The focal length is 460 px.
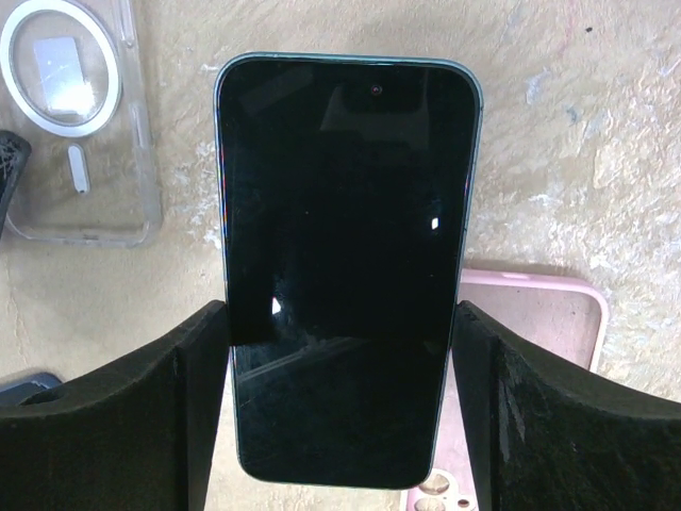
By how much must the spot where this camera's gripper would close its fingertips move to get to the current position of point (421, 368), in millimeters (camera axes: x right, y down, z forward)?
(25, 18, -6)

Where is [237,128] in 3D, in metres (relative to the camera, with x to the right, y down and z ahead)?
(-0.027, -0.034, 0.124)

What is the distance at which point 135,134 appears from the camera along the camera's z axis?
201 mm

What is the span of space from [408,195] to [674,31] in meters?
0.120

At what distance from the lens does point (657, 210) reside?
0.583ft

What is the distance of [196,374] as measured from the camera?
0.363ft

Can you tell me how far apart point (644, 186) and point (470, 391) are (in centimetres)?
11.6

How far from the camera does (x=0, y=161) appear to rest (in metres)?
0.188

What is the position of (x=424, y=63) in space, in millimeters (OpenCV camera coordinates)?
(21, -47, 114)

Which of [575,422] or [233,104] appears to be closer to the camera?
[575,422]

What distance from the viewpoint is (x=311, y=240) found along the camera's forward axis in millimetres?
132

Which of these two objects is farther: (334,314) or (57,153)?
(57,153)

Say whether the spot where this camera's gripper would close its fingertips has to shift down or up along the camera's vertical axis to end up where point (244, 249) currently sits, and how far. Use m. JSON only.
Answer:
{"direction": "up", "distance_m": 0.019}

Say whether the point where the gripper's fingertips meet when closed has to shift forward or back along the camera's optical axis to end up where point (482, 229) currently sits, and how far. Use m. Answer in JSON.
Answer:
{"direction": "forward", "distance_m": 0.042}

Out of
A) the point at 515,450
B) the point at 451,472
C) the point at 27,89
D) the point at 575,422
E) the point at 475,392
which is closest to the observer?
the point at 575,422

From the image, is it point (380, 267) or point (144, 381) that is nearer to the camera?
point (144, 381)

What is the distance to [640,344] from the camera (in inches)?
7.70

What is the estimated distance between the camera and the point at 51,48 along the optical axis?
0.194m

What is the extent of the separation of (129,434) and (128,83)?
0.164 m

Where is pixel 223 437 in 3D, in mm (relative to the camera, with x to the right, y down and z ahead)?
(-63, 98, 248)

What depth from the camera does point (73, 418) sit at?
0.062 metres

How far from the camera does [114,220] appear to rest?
21.6cm

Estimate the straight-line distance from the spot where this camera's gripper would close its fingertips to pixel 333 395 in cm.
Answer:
2.8

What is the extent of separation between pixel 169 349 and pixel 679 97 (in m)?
0.189

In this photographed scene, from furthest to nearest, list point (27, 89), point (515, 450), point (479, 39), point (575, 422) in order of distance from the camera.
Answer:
point (27, 89) → point (479, 39) → point (515, 450) → point (575, 422)

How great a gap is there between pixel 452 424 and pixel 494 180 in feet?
0.384

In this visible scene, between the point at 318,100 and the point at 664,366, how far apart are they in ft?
0.618
